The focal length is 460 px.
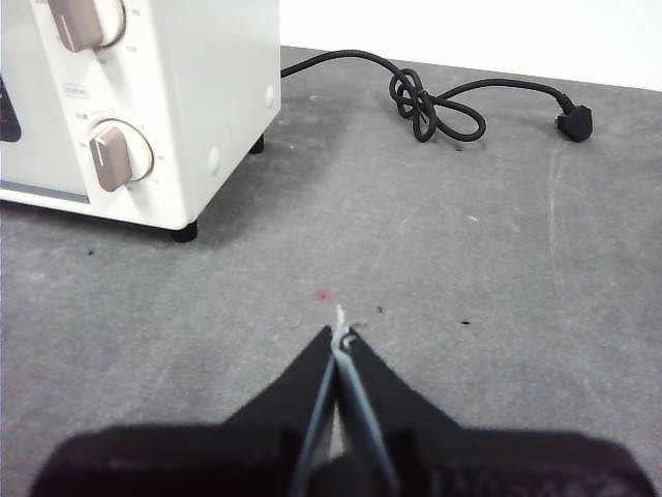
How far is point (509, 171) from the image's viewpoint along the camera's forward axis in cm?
44.8

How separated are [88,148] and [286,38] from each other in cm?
53.5

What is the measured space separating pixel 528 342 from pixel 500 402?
51 mm

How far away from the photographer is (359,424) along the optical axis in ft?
0.302

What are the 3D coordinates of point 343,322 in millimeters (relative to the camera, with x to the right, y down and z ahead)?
(3, 43, 268)

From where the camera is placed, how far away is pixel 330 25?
702 millimetres

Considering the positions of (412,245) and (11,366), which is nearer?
(11,366)

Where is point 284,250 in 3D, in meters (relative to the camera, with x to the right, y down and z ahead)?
(-0.039, 0.002, 0.330)

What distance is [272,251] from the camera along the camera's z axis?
1.075 feet

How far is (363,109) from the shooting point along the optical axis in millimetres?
548

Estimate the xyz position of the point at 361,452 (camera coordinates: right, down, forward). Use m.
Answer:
(0.004, 0.040, 0.091)

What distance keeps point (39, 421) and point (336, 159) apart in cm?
31.1

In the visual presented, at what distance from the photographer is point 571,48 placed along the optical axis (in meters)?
0.664

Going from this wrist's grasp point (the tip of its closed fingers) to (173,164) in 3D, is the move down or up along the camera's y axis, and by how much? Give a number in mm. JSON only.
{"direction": "up", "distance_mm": 73}

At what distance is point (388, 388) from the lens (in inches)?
3.61

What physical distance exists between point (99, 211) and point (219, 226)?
8.1 centimetres

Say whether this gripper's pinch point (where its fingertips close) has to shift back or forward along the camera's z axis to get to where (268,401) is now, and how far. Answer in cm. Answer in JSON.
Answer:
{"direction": "back", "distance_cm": 4.8}

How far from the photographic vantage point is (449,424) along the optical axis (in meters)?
0.080

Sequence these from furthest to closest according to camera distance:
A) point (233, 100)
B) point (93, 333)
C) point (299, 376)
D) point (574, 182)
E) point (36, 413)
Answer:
point (574, 182)
point (233, 100)
point (93, 333)
point (36, 413)
point (299, 376)

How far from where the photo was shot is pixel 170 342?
0.259 meters

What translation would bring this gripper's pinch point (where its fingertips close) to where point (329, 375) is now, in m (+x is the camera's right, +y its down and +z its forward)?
(-0.002, 0.003, -0.030)

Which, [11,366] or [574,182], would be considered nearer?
[11,366]

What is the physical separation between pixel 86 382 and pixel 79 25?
169mm

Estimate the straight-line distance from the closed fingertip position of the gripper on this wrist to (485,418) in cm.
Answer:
13.9

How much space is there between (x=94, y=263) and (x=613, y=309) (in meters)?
0.338

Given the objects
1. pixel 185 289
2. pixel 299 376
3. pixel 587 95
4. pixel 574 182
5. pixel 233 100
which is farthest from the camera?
pixel 587 95

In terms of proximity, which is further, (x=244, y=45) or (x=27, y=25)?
(x=244, y=45)
